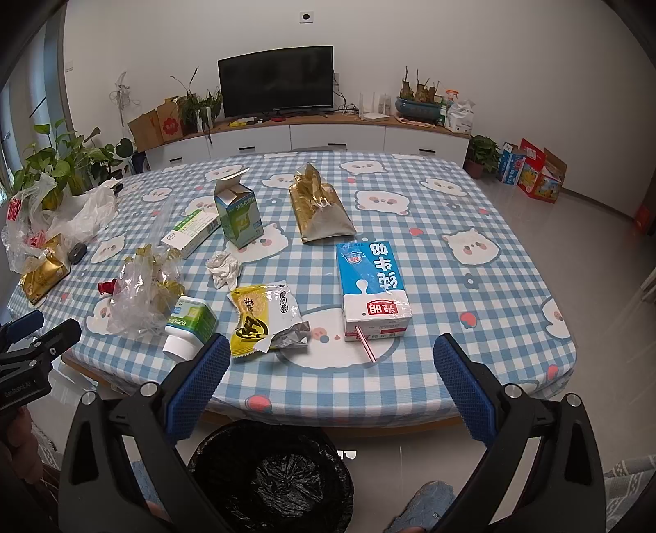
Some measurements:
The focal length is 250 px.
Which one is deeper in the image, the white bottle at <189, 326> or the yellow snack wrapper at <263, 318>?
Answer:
yellow snack wrapper
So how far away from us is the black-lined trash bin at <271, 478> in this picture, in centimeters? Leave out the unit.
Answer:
44.9
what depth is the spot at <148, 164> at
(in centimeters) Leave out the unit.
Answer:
142.2
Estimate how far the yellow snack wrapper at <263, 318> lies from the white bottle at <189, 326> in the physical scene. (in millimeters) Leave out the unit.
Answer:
83
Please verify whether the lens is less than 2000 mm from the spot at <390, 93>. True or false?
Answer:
True.
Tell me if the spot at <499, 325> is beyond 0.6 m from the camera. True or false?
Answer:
False.
